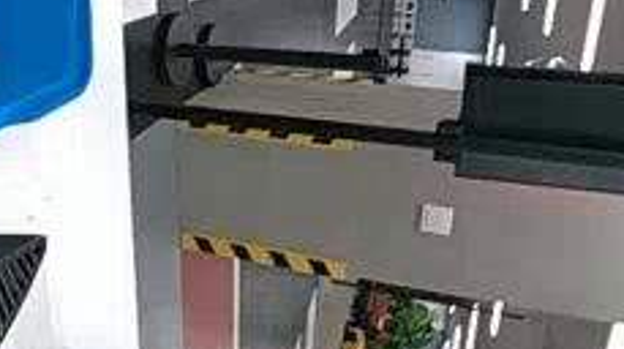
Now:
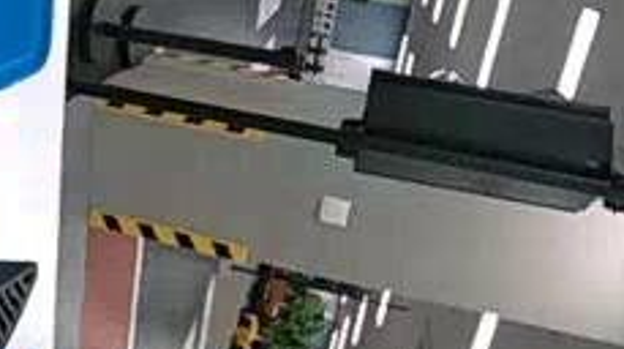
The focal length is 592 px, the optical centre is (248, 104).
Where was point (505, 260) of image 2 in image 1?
out of view
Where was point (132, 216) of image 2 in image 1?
[224, 238]
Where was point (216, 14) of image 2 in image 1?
[292, 24]
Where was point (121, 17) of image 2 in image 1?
[196, 37]
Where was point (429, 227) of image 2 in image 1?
[545, 231]
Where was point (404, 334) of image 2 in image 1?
[524, 344]
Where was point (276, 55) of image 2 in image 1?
[359, 60]
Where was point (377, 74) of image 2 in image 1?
[473, 69]
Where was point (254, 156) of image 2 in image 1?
[345, 167]
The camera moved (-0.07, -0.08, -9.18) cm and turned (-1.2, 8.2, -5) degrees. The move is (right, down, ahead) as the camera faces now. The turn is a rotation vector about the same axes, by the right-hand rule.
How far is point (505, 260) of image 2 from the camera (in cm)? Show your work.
Same point in image 1: out of view, so can't triangulate
Depth ~ 255.3 cm
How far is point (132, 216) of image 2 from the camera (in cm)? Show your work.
Same point in image 1: (224, 238)
Lens distortion: small
Without the rotation = (224, 238) rotated by (1.2, -8.2, 5) degrees = (127, 221)
Disparity in x = 127 - 132 = -5 px, too small to triangulate
Depth ~ 285.1 cm
